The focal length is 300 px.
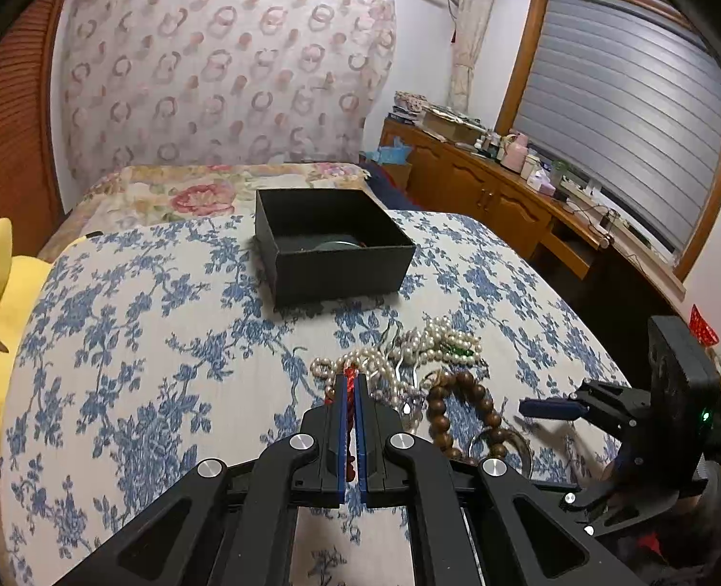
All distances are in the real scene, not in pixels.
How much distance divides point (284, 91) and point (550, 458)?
7.165 feet

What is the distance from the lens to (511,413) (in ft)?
0.709

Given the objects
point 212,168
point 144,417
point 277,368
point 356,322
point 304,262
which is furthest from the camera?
point 212,168

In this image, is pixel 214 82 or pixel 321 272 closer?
pixel 321 272

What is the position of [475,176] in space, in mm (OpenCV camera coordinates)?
(645, -662, 1483)

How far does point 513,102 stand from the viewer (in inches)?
59.68

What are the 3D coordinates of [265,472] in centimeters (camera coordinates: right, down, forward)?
(-2.4, 4.6, 6.3)

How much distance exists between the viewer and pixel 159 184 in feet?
3.177

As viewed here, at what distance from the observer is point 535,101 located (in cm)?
139.9

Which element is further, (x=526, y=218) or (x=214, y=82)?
(x=214, y=82)

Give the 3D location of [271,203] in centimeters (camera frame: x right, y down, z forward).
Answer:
(-9.8, -10.0, 30.8)

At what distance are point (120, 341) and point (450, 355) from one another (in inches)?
11.09

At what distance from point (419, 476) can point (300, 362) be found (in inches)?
6.37

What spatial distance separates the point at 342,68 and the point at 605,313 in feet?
6.803

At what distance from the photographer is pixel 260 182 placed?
3.696 feet

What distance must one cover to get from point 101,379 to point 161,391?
0.058m

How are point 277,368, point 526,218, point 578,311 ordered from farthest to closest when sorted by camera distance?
point 526,218 → point 578,311 → point 277,368

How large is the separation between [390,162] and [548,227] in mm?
1113

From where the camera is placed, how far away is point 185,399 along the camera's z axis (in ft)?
0.544

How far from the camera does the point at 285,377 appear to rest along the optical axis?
200 mm

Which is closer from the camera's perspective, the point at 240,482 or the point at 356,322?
the point at 240,482

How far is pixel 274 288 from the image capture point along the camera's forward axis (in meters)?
0.237

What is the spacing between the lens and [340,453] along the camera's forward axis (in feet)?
0.250
